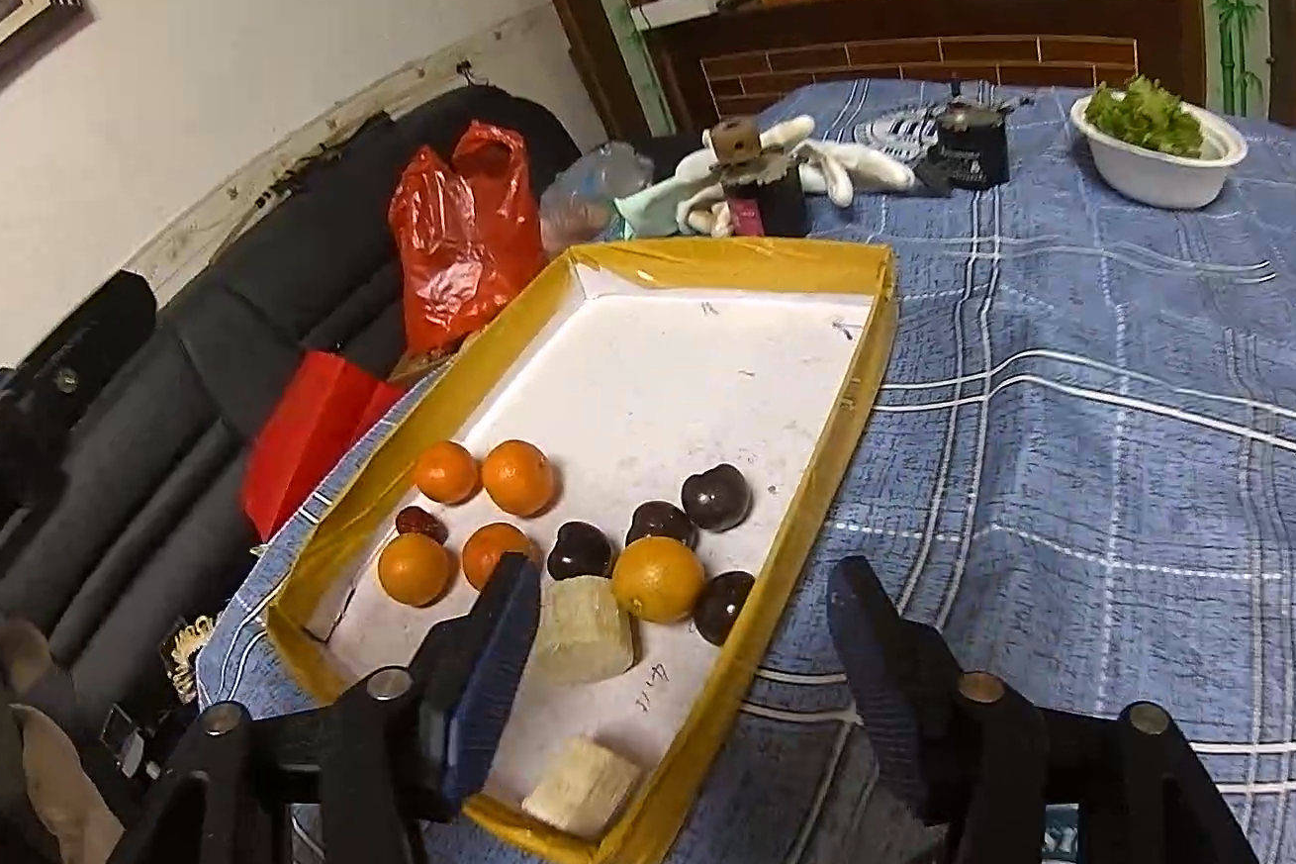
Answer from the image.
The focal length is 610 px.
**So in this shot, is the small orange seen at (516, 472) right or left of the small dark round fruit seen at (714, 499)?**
left

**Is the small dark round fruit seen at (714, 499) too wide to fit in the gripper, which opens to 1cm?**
Yes.

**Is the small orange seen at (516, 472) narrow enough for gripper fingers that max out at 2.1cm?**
No.

